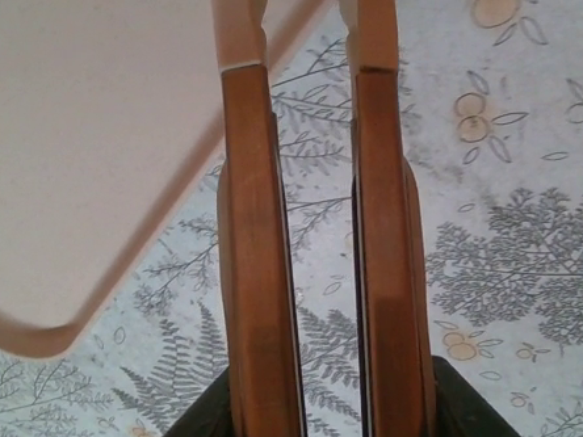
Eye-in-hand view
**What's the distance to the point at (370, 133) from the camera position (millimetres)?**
Roughly 73 millimetres from the viewpoint.

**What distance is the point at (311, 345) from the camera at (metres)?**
It's 0.222 metres away.

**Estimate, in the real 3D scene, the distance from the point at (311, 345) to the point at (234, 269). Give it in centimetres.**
They're about 15.6 centimetres apart.

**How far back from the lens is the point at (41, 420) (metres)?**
It's about 0.297 metres away.

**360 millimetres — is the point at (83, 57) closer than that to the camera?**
Yes.

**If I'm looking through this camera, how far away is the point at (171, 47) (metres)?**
Roughly 0.164 metres.

